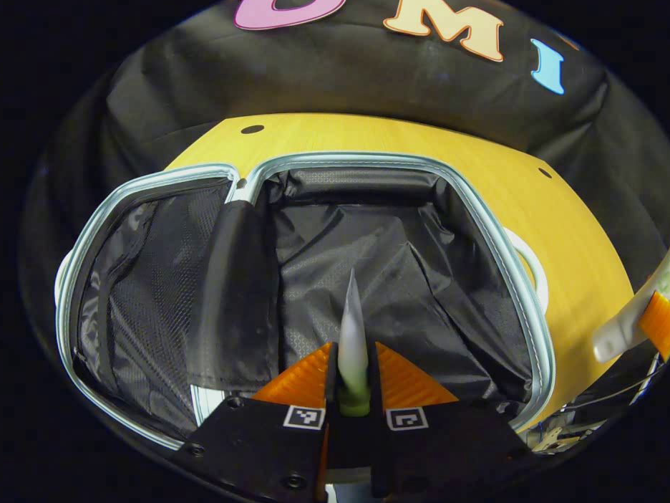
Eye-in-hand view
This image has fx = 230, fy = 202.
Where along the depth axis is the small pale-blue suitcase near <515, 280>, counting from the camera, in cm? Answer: 13.5
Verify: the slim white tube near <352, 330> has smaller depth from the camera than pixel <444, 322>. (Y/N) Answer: Y.
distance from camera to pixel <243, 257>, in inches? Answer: 6.4
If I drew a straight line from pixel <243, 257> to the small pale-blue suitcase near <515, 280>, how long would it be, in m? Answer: 0.210
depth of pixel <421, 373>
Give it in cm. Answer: 9.2
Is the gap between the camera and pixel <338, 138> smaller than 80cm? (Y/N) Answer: Y.
